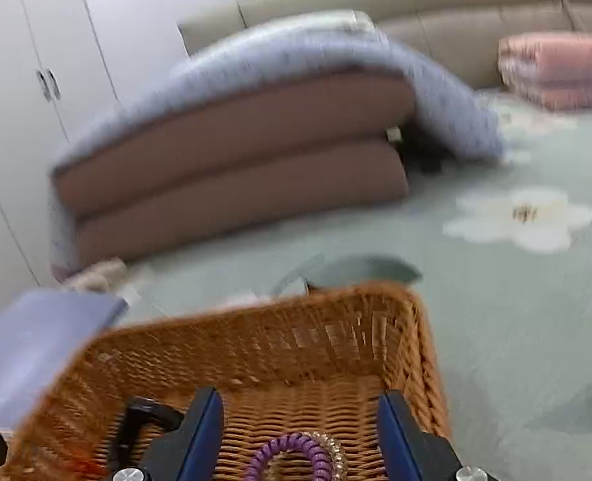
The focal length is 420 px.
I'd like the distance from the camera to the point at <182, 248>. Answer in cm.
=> 69.2
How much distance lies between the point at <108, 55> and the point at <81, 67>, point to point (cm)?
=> 21.7
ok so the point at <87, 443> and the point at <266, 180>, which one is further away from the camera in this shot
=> point at <266, 180>
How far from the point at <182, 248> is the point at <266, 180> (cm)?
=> 19.1
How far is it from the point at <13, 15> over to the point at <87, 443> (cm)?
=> 180.1
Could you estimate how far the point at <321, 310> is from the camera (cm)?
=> 28.9
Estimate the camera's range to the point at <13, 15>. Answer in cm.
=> 125.6
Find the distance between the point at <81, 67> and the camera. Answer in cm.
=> 167.6
